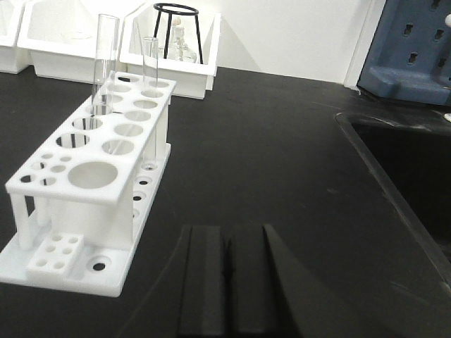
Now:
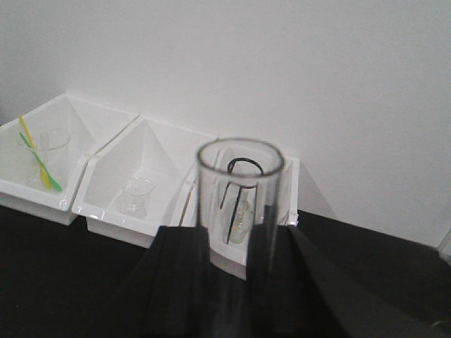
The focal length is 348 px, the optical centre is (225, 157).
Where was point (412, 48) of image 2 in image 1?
out of view
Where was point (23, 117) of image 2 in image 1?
out of view
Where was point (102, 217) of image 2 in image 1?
[48, 48]
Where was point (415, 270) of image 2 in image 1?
[324, 92]
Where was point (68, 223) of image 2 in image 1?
[16, 71]
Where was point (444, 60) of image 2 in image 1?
out of view
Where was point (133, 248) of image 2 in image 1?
[82, 83]
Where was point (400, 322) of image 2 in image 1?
on the gripper
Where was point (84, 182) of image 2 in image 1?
[25, 21]
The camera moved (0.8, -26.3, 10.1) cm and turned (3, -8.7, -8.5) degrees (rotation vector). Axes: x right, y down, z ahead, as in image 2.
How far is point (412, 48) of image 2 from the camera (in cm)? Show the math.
Match in image 1: out of view, so can't triangulate
Depth ≈ 53.3 cm
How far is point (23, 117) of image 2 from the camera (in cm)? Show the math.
Match in image 1: out of view, so can't triangulate
Depth ≈ 57.6 cm
